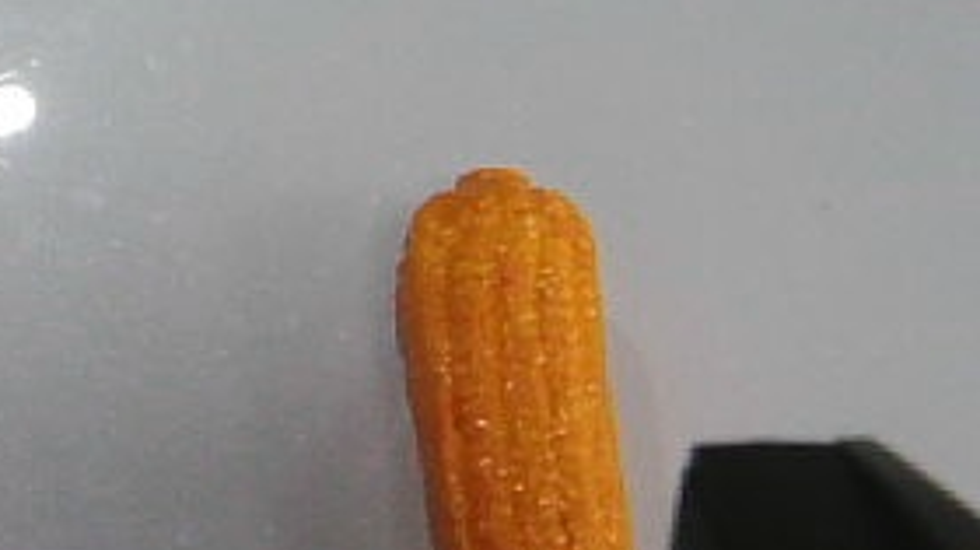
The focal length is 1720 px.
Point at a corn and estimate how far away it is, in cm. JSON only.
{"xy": [502, 313], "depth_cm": 37.4}
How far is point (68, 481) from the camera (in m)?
0.412
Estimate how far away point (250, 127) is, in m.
0.452
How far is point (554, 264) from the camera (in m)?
0.378
